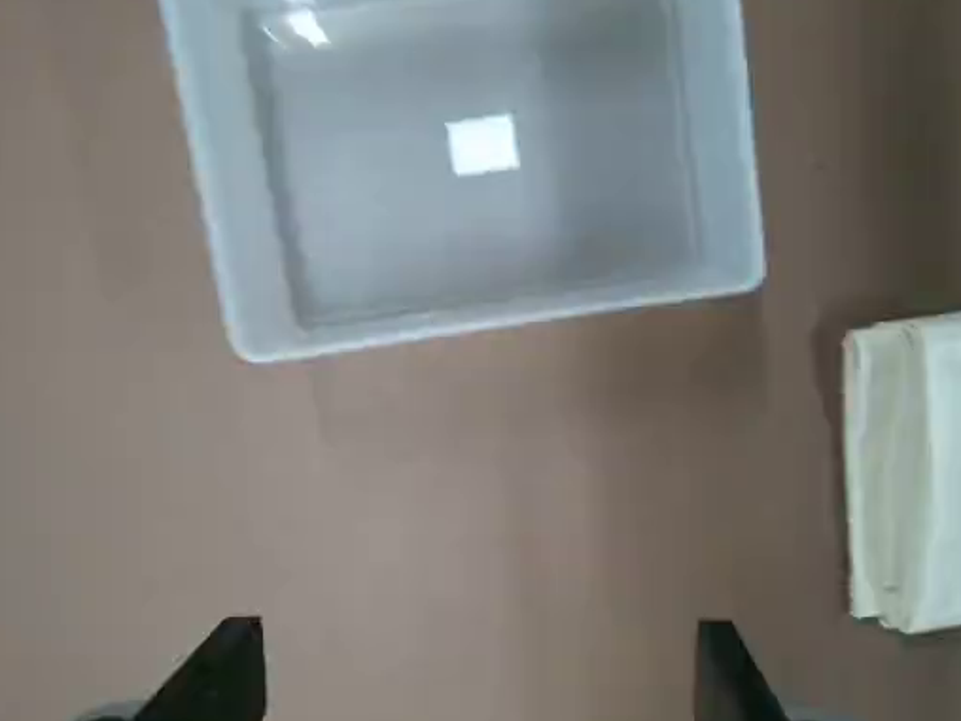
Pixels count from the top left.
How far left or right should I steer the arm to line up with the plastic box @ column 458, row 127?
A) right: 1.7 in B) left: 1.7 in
B) left: 1.7 in
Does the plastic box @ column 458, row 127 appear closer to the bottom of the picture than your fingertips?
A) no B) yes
A) no
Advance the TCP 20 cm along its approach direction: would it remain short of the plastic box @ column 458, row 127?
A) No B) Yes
B) Yes
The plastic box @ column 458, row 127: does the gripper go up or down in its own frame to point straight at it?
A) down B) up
B) up
